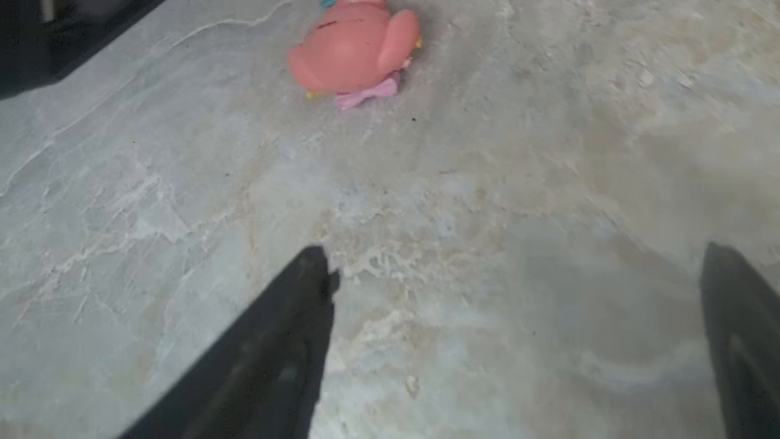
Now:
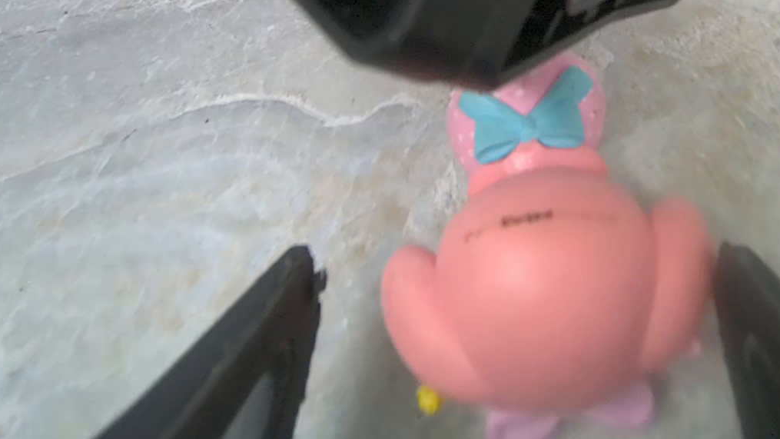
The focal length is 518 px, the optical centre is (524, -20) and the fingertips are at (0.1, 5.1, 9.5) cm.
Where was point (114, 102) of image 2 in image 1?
[132, 56]
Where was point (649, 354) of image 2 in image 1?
[381, 67]
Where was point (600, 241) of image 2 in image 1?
[355, 25]
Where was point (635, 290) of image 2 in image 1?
[372, 45]
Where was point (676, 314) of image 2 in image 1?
[393, 51]
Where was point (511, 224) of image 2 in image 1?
[321, 28]
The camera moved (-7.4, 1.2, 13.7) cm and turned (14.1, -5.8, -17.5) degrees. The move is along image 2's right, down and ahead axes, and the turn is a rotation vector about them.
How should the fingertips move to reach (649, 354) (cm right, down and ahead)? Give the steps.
In image 1: (381, 67)
Lens distortion: small
Corrected for the turn = (381, 67) rotated by (-14.1, 5.8, 17.5) degrees = (388, 158)
Disparity in x = 388 − 649 = -261 px
Pixels from centre = 388 − 524 = -136 px
Depth = (focal length × move right − pixels from centre × move ahead) / disparity = (518 × (-7.4) − (-136) × 13.7) / (-261) = (-3833.2 − (-1863.2)) / (-261) = -1970 / (-261) = 7.5 cm
Right of the camera ≈ 1.8 cm
Down from the camera ≈ 5.1 cm
From the fingertips = (right, down, depth) − fingertips = (1.8, 5.1, 7.5) − (0.1, 5.1, 9.5) = (1.7, 0.0, -2.0) cm
Between the fingers? yes
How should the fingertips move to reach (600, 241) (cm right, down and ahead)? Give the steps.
In image 1: (355, 25)
Lens distortion: small
Corrected for the turn = (355, 25) rotated by (-14.1, 5.8, 17.5) degrees = (380, 107)
Disparity in x = 380 − 600 = -220 px
Pixels from centre = 380 − 524 = -144 px
Depth = (focal length × move right − pixels from centre × move ahead) / disparity = (518 × (-7.4) − (-144) × 13.7) / (-220) = (-3833.2 − (-1972.8)) / (-220) = -1860.4 / (-220) = 8.5 cm
Right of the camera ≈ 1.3 cm
Down from the camera ≈ 4.0 cm
From the fingertips = (right, down, depth) − fingertips = (1.3, 4.0, 8.5) − (0.1, 5.1, 9.5) = (1.2, -1.1, -1.0) cm
Between the fingers? maybe
